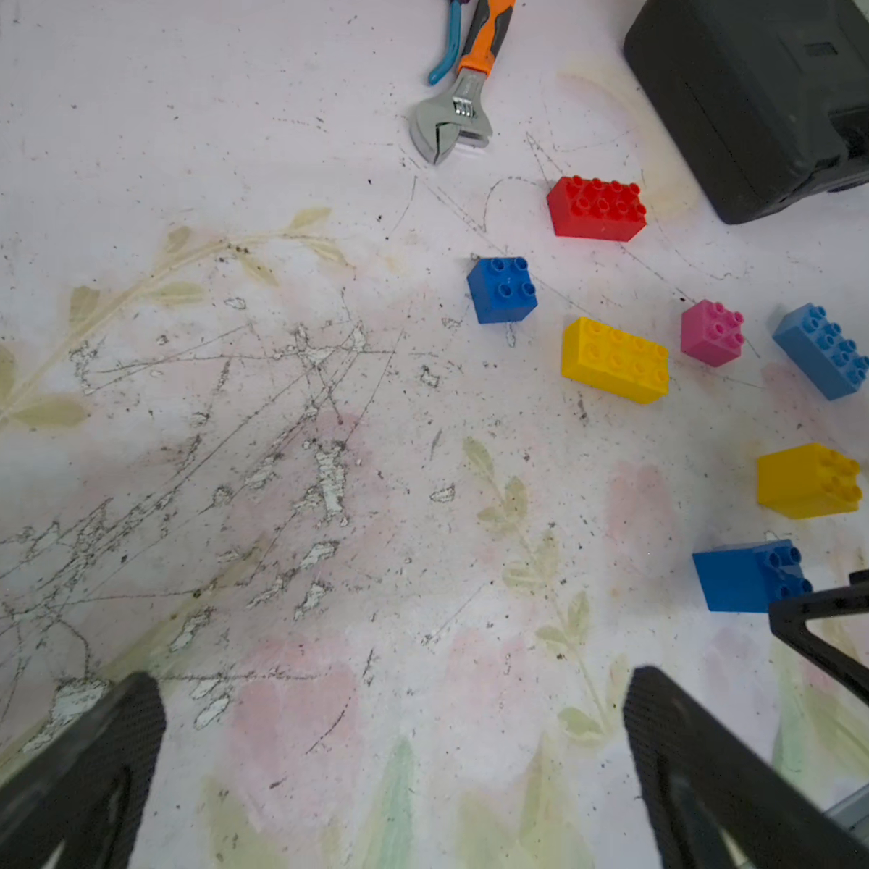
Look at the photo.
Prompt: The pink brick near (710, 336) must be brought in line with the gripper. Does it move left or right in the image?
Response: left

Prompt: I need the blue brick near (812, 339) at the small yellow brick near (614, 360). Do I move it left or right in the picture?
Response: left

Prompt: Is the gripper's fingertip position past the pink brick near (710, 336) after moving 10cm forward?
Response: No

